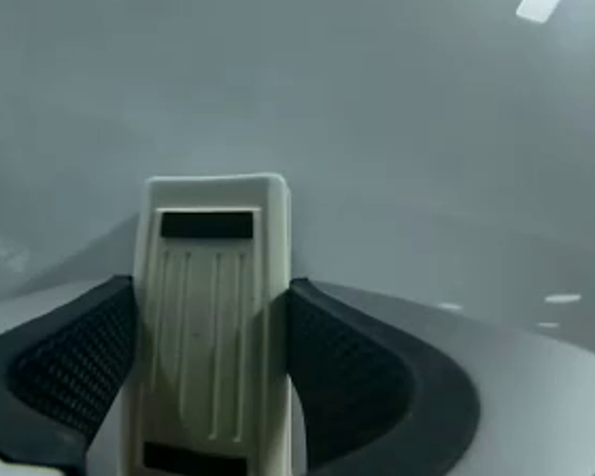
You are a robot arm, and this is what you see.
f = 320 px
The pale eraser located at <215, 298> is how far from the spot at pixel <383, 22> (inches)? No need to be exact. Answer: 8 inches
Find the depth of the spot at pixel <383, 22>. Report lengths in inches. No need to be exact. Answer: 7 inches
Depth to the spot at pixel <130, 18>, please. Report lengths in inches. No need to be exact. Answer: 6 inches
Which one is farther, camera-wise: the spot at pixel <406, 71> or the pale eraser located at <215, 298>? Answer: The spot at pixel <406, 71>
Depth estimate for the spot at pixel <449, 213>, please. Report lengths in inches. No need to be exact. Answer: 6 inches
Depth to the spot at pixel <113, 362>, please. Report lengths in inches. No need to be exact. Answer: 4 inches
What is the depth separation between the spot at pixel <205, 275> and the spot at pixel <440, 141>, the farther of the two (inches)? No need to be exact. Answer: 2 inches
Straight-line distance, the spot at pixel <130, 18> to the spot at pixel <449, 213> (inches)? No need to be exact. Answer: 9 inches
